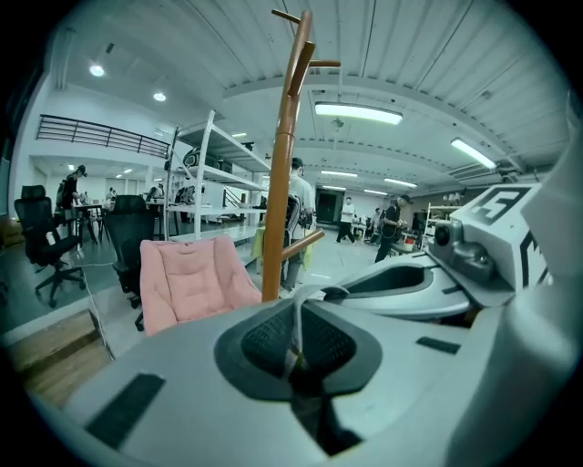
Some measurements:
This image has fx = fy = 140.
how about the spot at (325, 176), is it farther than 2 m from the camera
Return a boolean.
true

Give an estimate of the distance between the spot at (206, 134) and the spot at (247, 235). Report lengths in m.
1.28 m

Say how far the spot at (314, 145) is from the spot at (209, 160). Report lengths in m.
2.34 m

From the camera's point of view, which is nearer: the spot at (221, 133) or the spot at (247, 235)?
the spot at (221, 133)

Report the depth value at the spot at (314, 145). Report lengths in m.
2.64 m

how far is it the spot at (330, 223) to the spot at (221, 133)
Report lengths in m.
4.30 m

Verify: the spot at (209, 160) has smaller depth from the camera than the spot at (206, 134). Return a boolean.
false

